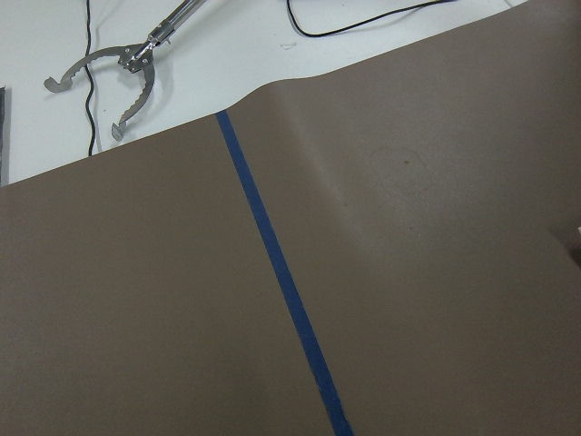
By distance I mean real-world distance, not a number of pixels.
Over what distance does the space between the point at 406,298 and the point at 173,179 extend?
20.2 centimetres

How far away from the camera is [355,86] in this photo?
37.2cm

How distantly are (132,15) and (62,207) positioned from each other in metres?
0.40

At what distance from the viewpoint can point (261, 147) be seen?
349 mm

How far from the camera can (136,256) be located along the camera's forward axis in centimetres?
31.5

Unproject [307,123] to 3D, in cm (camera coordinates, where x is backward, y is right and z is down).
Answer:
(-35.6, 1.4, -8.2)

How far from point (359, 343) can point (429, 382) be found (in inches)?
1.84

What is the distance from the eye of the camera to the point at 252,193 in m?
0.33

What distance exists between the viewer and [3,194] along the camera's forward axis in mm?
356

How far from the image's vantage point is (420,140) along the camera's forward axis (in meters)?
0.34

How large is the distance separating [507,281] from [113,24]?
2.012 feet

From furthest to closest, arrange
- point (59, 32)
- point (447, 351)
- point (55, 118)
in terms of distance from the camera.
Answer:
1. point (59, 32)
2. point (55, 118)
3. point (447, 351)

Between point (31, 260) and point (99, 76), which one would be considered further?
point (99, 76)

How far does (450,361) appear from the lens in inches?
10.08

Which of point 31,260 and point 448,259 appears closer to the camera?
point 448,259

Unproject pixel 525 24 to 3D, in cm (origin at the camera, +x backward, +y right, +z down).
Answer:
(-38.6, 21.5, -17.9)

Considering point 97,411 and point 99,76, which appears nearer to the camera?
point 97,411

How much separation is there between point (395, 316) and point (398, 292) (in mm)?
17

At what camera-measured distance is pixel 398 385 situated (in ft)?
0.83

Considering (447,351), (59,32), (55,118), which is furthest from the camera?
(59,32)

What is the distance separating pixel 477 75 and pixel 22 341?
41.2 centimetres

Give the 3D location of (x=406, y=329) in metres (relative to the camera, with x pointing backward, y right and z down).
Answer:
(-0.268, 0.073, 0.069)

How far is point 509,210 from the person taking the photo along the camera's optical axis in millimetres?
300
